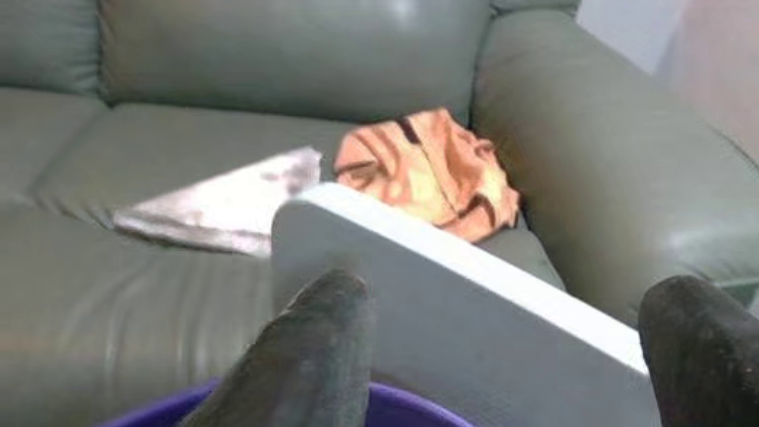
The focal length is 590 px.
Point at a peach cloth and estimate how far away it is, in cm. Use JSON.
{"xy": [440, 173], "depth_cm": 76.7}
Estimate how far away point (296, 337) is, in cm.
7.3
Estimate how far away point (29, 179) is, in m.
0.638
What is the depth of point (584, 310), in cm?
33.9
